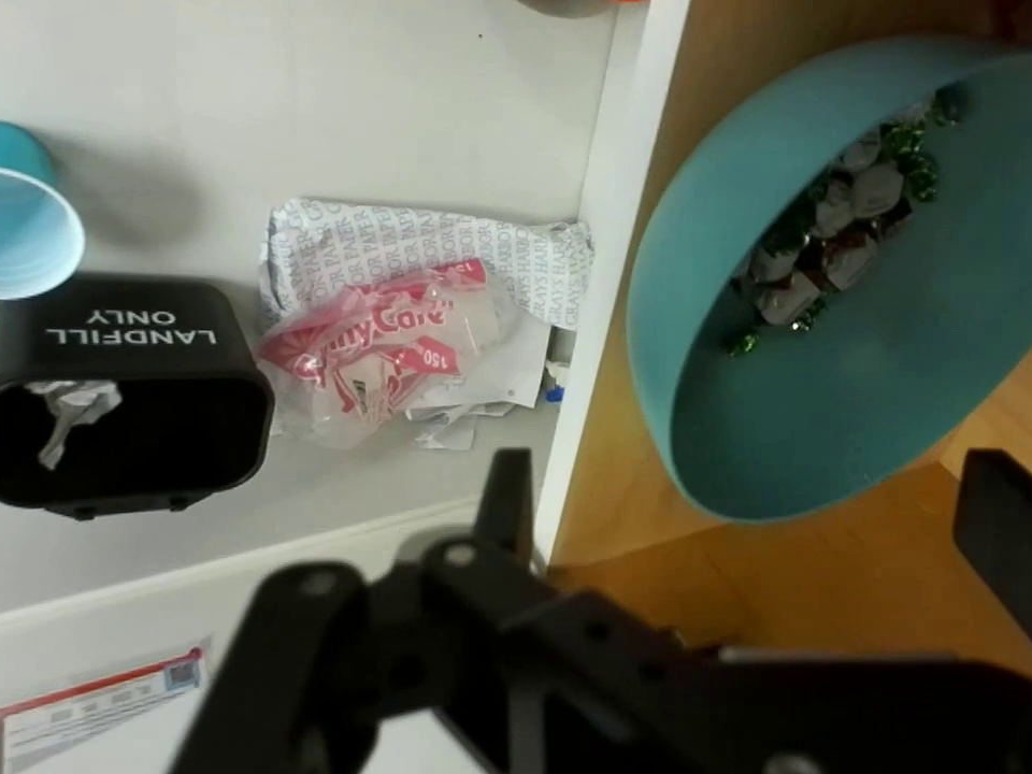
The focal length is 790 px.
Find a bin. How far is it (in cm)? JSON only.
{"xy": [131, 323], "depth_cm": 62.2}
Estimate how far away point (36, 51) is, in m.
0.56
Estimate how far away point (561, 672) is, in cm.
8.7
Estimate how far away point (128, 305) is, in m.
0.64
